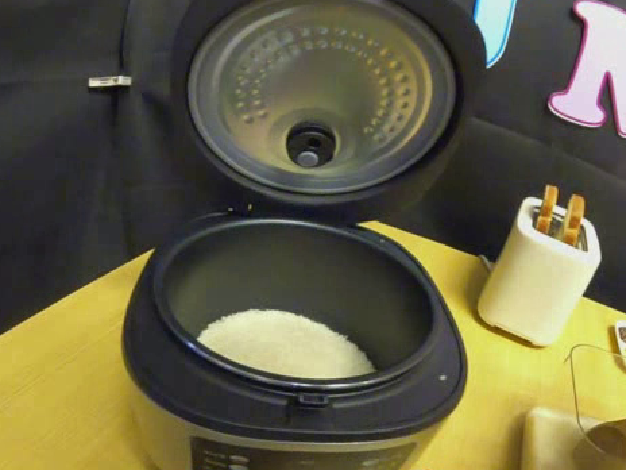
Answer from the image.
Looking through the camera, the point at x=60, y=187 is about 83.2 cm away.
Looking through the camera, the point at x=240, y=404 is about 19.6 cm away.
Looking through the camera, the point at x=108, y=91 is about 86.6 cm away.
